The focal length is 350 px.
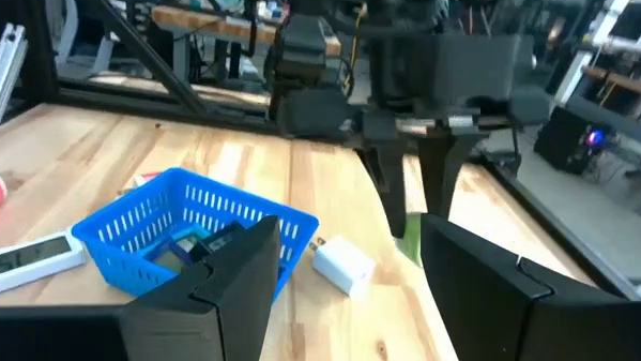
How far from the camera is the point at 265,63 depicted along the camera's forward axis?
53.9cm

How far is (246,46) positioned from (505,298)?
4.927ft

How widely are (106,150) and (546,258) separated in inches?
22.13

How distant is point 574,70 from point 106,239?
4546mm

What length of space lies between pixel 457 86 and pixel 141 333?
0.181 m

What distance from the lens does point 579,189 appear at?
2.698 metres

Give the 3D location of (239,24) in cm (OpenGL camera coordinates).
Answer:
(-32.5, 62.6, -138.1)

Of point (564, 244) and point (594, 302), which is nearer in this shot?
point (594, 302)

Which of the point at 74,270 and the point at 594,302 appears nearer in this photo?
the point at 594,302

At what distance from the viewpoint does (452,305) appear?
8.6cm

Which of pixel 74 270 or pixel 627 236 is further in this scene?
pixel 627 236

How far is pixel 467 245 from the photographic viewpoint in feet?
0.264

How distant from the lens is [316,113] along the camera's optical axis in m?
0.210

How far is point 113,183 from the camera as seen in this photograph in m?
0.387

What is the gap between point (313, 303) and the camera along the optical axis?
0.984 ft

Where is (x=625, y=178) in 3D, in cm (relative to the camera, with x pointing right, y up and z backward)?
(249.0, 1.7, -277.8)

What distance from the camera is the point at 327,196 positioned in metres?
0.448
